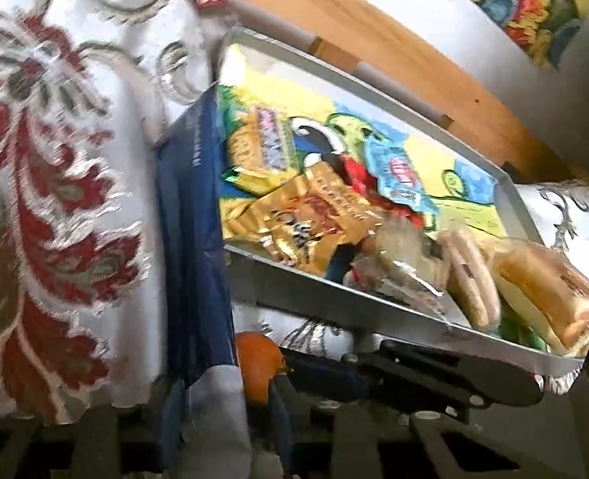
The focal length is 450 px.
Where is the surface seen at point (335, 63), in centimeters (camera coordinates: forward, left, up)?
(41.4, -4.3, 16.8)

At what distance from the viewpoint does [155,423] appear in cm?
9.3

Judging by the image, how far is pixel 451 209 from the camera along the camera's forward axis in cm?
42.3

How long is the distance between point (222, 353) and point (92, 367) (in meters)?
0.046

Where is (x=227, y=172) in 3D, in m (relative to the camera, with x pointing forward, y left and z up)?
(0.266, 0.039, 0.040)

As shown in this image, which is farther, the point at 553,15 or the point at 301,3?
the point at 553,15

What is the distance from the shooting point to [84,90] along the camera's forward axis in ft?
0.510

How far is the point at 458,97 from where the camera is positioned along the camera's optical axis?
18.59 inches

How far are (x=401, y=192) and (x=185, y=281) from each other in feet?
0.749

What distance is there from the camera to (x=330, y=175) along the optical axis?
312mm

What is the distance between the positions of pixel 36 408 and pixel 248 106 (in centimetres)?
26.8

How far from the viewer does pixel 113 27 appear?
200 mm

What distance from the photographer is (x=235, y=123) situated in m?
0.300

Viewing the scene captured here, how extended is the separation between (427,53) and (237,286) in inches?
13.53

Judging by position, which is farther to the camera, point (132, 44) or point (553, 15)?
point (553, 15)

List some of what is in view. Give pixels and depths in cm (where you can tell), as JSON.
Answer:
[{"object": "tangerine", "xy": [257, 363], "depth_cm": 17.3}, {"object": "dark blue snack packet", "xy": [197, 247]}, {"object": "tray", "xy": [343, 308], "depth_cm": 24.2}, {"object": "gold packet", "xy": [306, 217], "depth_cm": 27.3}]

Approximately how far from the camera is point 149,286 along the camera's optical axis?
0.161m

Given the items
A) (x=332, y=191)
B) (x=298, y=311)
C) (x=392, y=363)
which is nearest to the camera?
(x=392, y=363)
